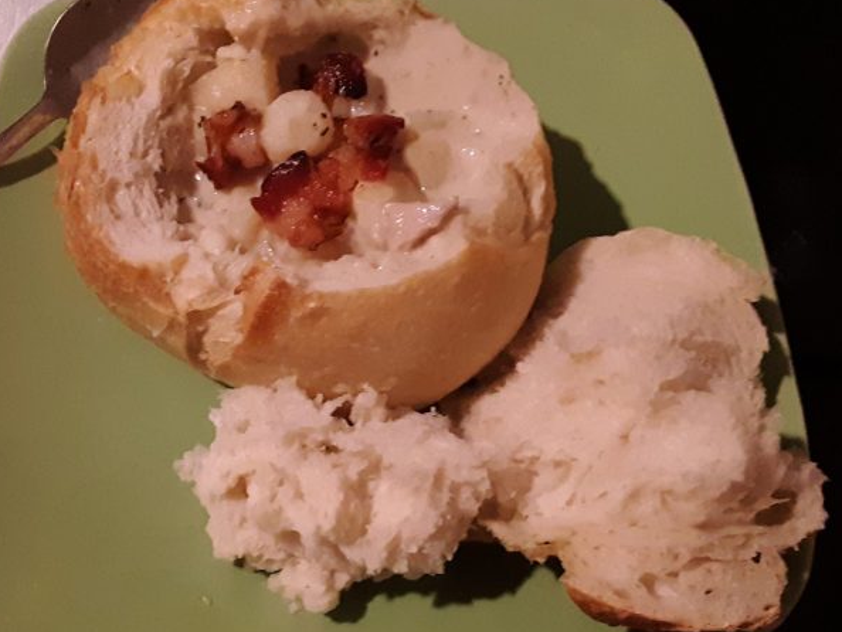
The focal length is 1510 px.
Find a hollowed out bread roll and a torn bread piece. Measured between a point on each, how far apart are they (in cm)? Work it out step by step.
Hollowed out bread roll: pixel (382, 252), depth: about 39.4 cm
Torn bread piece: pixel (647, 438), depth: about 38.8 cm
Difference across the image: about 8.3 cm
Depth difference = 39.4 - 38.8 = 0.6 cm
Distance = sqrt(difference across the image^2 + depth difference^2) = sqrt(8.3^2 + 0.6^2) = 8.3 cm
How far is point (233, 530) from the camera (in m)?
0.389
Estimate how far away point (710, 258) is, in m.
0.429
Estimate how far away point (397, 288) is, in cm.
37.8
